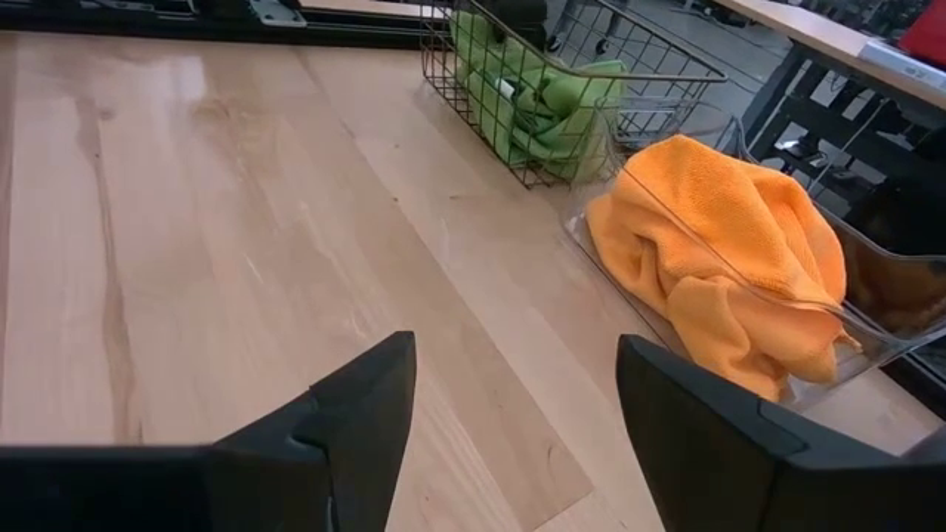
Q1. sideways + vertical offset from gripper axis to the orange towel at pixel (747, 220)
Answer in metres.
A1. 0.167 m right / 0.025 m down.

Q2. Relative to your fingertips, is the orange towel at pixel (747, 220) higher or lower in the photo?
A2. Higher.

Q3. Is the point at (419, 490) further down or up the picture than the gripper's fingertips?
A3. Down.

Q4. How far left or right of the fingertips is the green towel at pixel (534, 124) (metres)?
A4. 0.043 m right.

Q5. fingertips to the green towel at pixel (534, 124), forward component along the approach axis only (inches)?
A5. 14.5 in.

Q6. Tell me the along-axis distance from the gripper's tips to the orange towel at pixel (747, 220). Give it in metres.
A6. 0.209 m.

